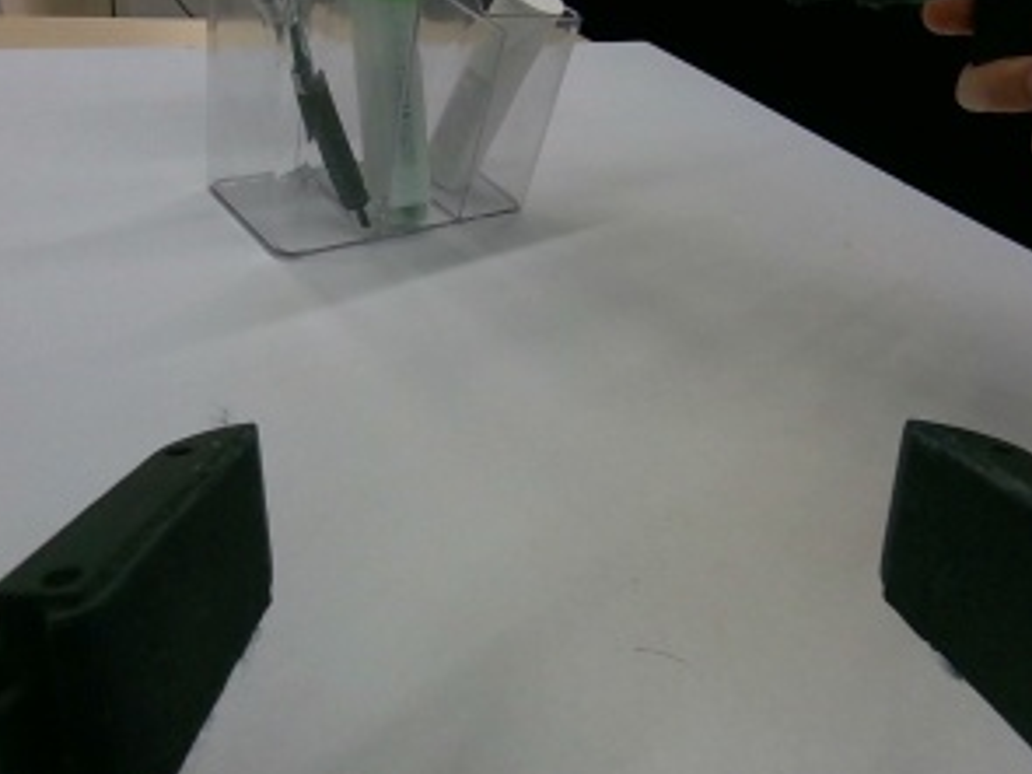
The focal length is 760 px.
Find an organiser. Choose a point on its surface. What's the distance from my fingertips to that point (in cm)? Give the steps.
Where the fingertips would meet: at (581, 457), depth ≈ 11.4 cm
Organiser: at (379, 82), depth ≈ 25.1 cm
Ahead = object depth − fingertip depth = 25.1 − 11.4 = 13.7 cm
Right of the fingertips ≈ -5.5 cm
Down from the fingertips ≈ -11.5 cm
Total distance = √(ahead² + right² + down²) = √(13.7² + (-5.5)² + (-11.5)²) = 18.7 cm
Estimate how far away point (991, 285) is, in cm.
43.7
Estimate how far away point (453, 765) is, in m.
0.156
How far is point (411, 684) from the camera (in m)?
0.166
